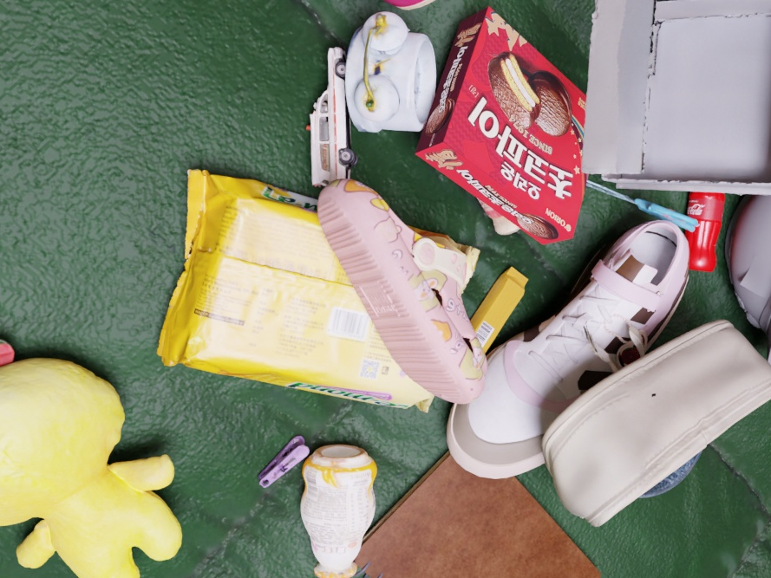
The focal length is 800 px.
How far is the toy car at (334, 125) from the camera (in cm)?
64.7
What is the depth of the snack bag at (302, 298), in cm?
64.7
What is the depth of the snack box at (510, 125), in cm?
67.7
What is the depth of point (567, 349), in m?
0.65
